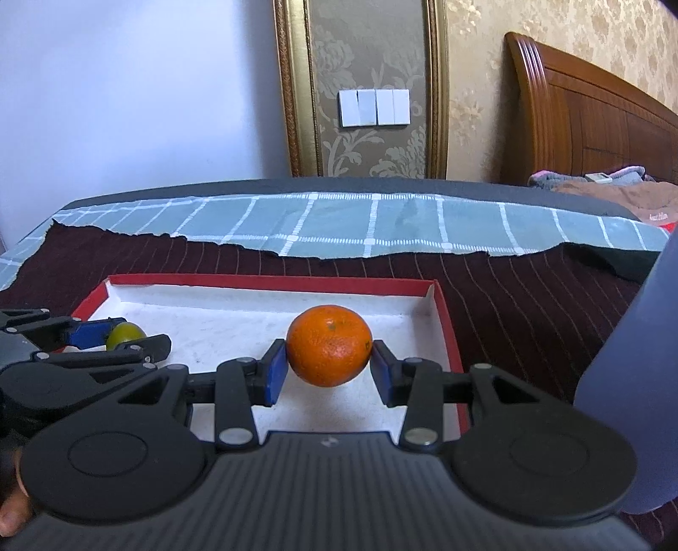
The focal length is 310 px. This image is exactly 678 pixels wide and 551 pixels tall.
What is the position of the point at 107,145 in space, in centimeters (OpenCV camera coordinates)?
(-66.1, -36.9, 72.3)

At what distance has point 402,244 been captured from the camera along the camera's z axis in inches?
13.76

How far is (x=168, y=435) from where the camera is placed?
5.2cm

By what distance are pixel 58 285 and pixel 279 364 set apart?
1.391 ft

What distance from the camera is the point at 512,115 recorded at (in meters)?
0.74

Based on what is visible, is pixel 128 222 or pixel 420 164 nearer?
pixel 128 222

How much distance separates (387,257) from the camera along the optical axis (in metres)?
0.31

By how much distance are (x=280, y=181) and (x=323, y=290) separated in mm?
335

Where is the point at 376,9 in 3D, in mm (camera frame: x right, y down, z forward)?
(112, -610, 550)

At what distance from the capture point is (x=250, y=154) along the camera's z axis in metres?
0.81

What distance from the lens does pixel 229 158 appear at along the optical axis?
81.1 cm

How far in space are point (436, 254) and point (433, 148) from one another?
56.9 centimetres

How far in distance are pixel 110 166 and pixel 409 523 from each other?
1.05m

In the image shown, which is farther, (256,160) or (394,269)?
(256,160)

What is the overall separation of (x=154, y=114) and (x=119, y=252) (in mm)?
553

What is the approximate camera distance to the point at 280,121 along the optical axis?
30.17 inches

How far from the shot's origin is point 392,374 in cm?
10.0

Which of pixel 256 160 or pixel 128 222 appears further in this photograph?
pixel 256 160

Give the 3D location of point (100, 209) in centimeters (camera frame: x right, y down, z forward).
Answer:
(-50.7, -13.2, 56.1)

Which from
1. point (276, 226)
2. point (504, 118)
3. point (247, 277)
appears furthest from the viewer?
point (504, 118)

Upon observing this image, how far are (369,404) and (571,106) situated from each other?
1.04m

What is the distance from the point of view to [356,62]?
2.042 ft

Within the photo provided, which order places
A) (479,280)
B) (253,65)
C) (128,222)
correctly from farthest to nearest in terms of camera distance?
(253,65) → (128,222) → (479,280)
